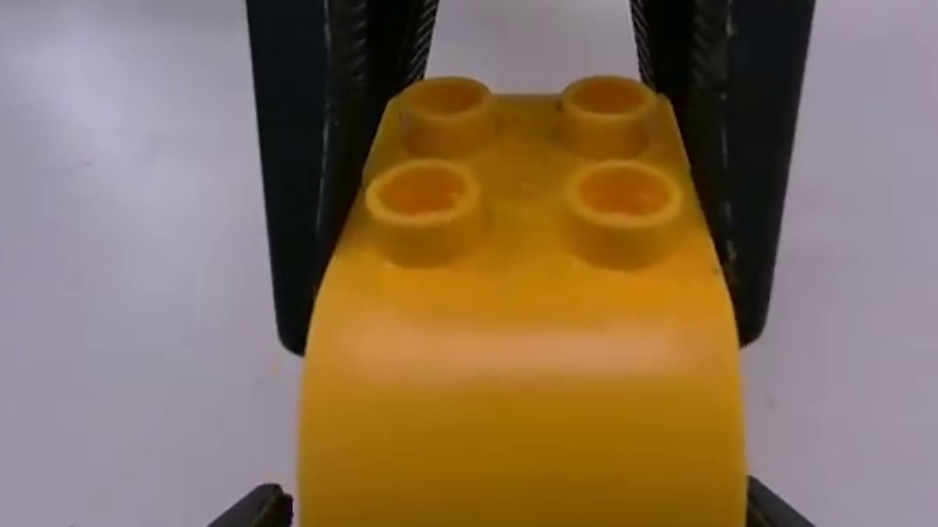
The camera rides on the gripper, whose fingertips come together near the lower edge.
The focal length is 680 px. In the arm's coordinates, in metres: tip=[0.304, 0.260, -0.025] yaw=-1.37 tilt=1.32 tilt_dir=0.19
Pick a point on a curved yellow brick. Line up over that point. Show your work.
Curved yellow brick: at (517, 440)
Where the gripper would land: (506, 520)
Gap right in the image: about -0.002 m
Gap up in the image: about -0.020 m (measured in the arm's xy plane; from this camera angle, the point appears above the landing spot)
Image right, in the arm's axes = (cos(yaw), sin(yaw)) = (cos(-1.37), sin(-1.37)) = (0.199, -0.980)
Image up, in the arm's axes = (-sin(yaw), cos(yaw)) = (0.980, 0.199)
Move = gap right * image right + gap up * image up = -0.002 * (0.199, -0.980) + (-0.020) * (0.980, 0.199) = (-0.020, -0.002) m
New position = tip + move = (0.304, 0.260) + (-0.020, -0.002) = (0.284, 0.258) m
Distance to move = sqrt((-0.020)^2 + (-0.002)^2) = 0.02010 m
Lined up before the move (within 0.02 m)? 0.02010 >= 0.02, so no
